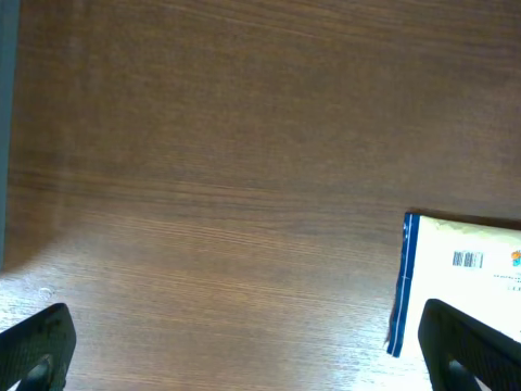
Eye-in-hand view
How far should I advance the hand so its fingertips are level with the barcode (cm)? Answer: 19.6 centimeters.
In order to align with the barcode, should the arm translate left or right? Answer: Right.
